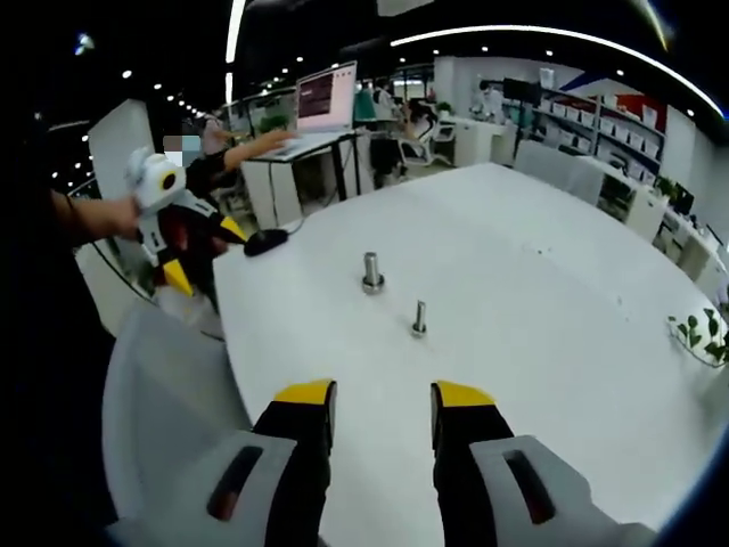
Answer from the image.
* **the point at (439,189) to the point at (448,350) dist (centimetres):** 54.8
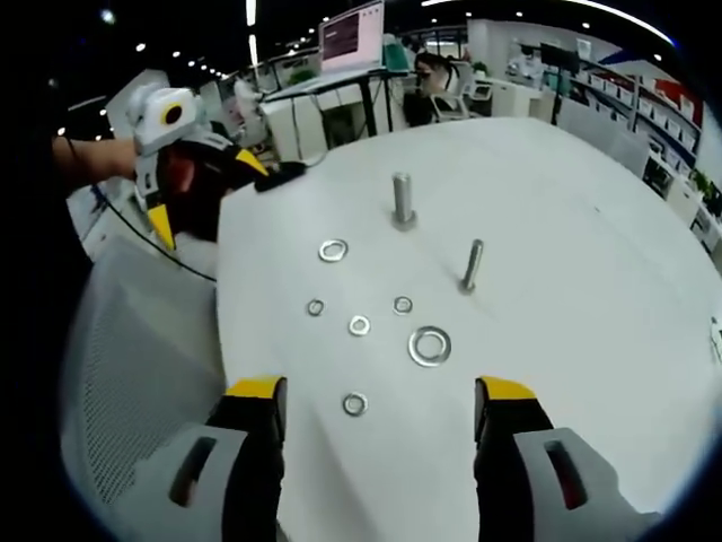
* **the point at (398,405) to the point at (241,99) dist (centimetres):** 399.6
